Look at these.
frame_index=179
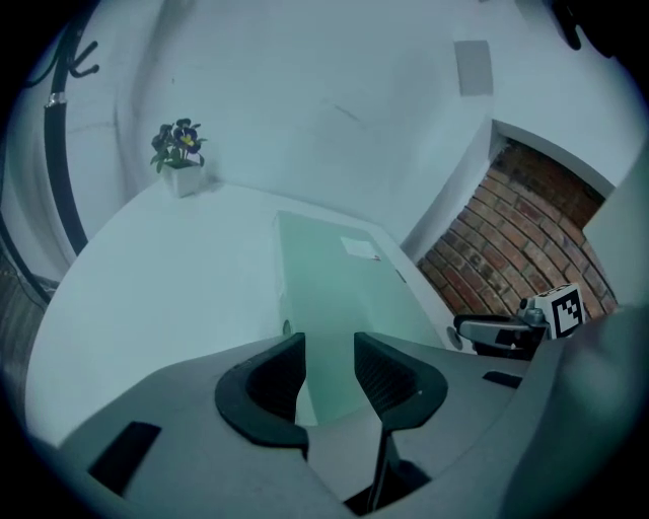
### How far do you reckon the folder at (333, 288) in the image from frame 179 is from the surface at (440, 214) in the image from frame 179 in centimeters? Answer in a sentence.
A straight line from the folder at (333, 288) in the image from frame 179 to the surface at (440, 214) in the image from frame 179 would be 59.9 centimeters long.

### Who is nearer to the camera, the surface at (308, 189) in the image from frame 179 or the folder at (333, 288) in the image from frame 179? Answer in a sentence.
Looking at the surface at (308, 189) in the image from frame 179 and the folder at (333, 288) in the image from frame 179, what sits nearer the lens is the folder at (333, 288) in the image from frame 179.

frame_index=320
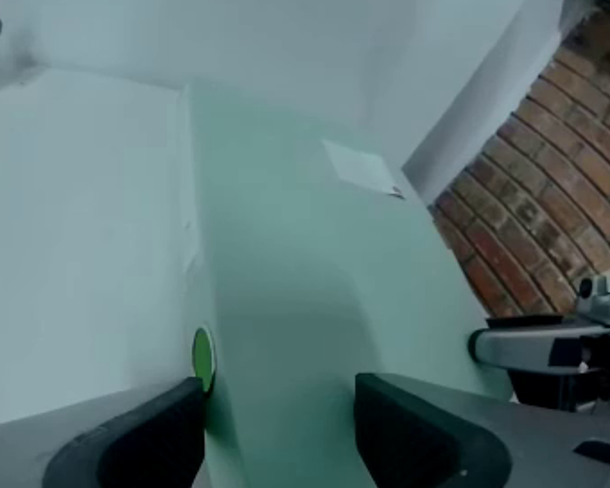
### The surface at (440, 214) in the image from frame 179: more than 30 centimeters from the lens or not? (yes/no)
Yes.

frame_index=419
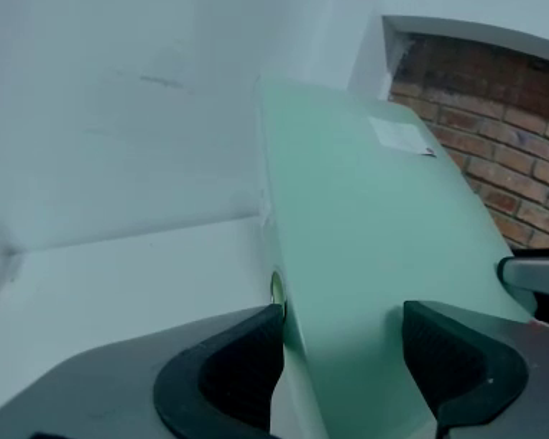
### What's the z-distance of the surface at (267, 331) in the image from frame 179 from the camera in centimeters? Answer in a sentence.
The distance between the camera and the surface at (267, 331) in the image from frame 179 comes out to 15.4 centimeters.

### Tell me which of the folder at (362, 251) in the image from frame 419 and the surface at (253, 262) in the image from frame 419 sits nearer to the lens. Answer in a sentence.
Of the folder at (362, 251) in the image from frame 419 and the surface at (253, 262) in the image from frame 419, the one in front from the camera's view is the folder at (362, 251) in the image from frame 419.

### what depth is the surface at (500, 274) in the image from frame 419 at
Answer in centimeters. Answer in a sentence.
In camera coordinates, the surface at (500, 274) in the image from frame 419 has a depth of 9.8 centimeters.

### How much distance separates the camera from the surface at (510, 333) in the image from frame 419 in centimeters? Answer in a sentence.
The camera is separated from the surface at (510, 333) in the image from frame 419 by 3.6 centimeters.

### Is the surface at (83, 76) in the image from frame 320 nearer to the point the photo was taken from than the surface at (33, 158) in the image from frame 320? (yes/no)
No.

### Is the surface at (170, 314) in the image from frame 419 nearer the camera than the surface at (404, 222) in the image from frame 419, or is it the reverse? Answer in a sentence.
Comparing the surface at (170, 314) in the image from frame 419 with the surface at (404, 222) in the image from frame 419, the nearer to the camera is the surface at (404, 222) in the image from frame 419.

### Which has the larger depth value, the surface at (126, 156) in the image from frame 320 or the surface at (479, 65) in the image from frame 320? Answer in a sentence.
Of the surface at (126, 156) in the image from frame 320 and the surface at (479, 65) in the image from frame 320, the more remote from the camera is the surface at (479, 65) in the image from frame 320.

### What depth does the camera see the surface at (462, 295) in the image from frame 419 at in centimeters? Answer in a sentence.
The z-distance from the camera to the surface at (462, 295) in the image from frame 419 is 9.2 centimeters.

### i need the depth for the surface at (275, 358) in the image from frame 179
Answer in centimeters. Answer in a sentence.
The distance between the lens and the surface at (275, 358) in the image from frame 179 is 6.1 centimeters.

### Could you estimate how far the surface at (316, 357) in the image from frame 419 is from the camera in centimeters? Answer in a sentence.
The distance from the camera to the surface at (316, 357) in the image from frame 419 is 7.9 centimeters.

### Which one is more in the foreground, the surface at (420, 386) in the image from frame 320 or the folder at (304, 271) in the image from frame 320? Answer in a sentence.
Depth-wise, of the surface at (420, 386) in the image from frame 320 and the folder at (304, 271) in the image from frame 320, the nearer is the surface at (420, 386) in the image from frame 320.

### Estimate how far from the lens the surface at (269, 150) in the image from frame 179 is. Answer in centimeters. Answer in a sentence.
Looking through the camera, the surface at (269, 150) in the image from frame 179 is about 34.2 centimeters away.

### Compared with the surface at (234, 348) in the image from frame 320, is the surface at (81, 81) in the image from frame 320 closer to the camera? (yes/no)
No.

